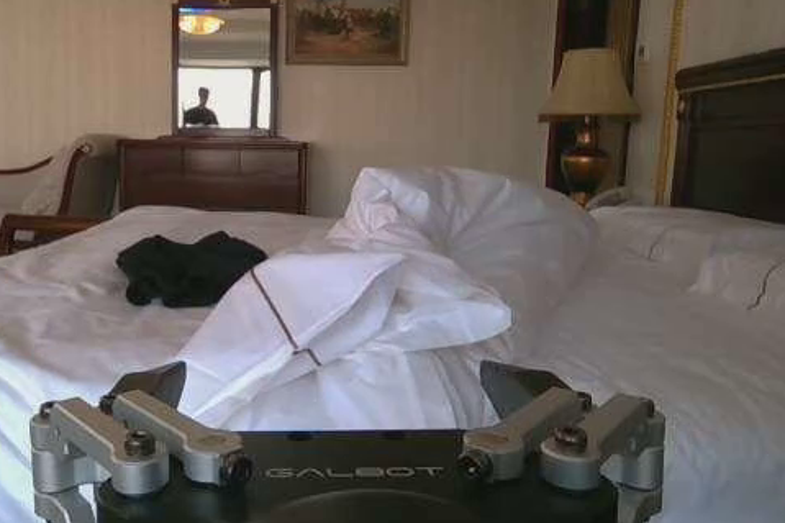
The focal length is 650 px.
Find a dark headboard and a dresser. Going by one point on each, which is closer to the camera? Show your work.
Dark headboard: at (749, 110), depth ≈ 204.4 cm
Dresser: at (207, 172), depth ≈ 381.6 cm
Compare the depths: 204.4 < 381.6
Closer: dark headboard
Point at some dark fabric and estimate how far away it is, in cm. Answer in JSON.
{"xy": [182, 274], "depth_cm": 116.4}
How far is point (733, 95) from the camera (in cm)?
212.4
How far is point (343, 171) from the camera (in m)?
4.244
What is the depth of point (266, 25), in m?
4.114
